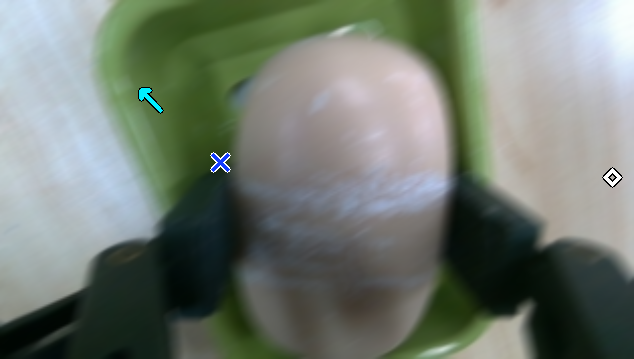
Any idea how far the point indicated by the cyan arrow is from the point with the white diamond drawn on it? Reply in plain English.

Between the point indicated by the cyan arrow and the point with the white diamond drawn on it, the distance is 18.8 centimeters.

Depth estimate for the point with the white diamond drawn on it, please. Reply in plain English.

The range from the camera to the point with the white diamond drawn on it is 14.3 centimeters.

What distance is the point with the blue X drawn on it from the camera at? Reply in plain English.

The point with the blue X drawn on it appears at a camera distance of 9.8 centimeters.

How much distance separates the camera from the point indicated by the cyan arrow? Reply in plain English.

From where the picture was taken, the point indicated by the cyan arrow is about 8.2 centimeters away.

